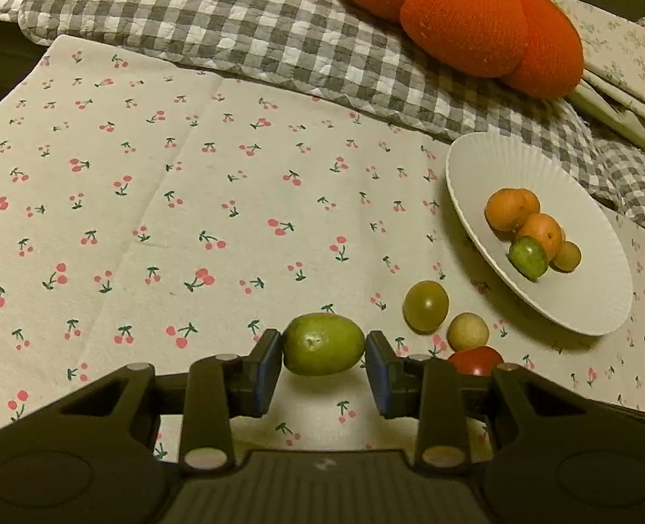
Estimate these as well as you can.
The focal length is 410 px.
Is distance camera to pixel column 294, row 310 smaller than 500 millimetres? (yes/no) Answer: yes
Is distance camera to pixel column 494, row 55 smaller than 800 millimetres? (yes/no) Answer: yes
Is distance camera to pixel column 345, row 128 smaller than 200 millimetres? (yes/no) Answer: no
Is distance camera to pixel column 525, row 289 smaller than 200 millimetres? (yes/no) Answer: no
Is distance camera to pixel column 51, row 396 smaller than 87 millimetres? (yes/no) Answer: no
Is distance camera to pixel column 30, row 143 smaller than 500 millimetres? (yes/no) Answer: yes
